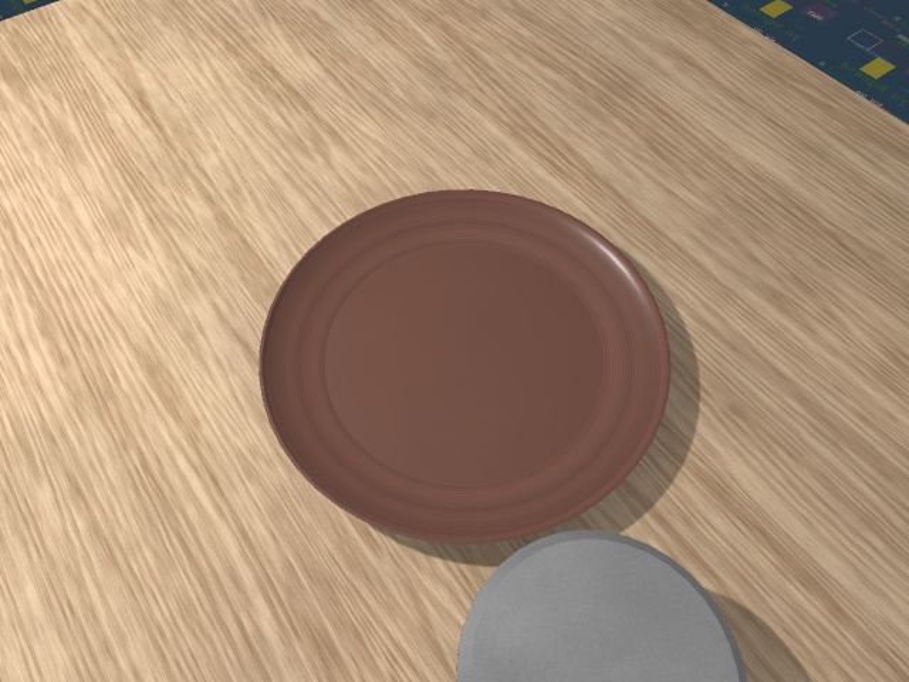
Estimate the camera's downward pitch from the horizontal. Approx. 58°
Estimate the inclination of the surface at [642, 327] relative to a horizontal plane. Approx. 25°
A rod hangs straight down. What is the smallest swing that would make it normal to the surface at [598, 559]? Approx. 0°
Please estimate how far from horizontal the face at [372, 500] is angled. Approx. 24°
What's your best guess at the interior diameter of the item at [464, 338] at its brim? Approx. 6.5 inches
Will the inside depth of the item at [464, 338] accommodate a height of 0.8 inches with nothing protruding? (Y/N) N
